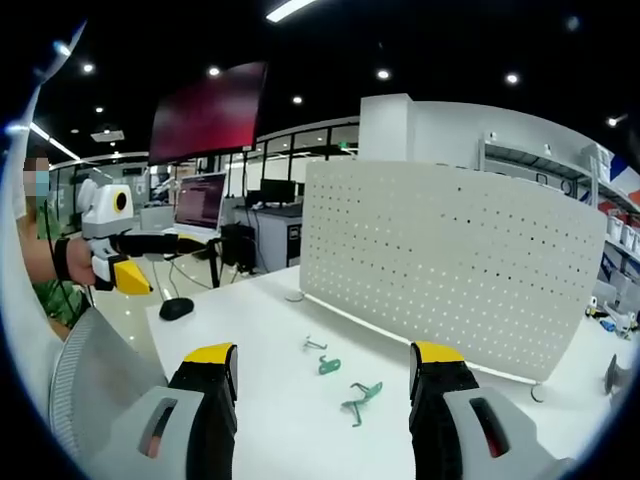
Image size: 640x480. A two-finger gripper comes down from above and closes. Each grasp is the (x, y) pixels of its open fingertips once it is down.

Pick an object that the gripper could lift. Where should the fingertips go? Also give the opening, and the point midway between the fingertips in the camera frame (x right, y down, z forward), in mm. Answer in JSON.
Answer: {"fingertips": [[313, 374], [344, 363]], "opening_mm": 63, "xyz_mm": [11, 214, 328]}

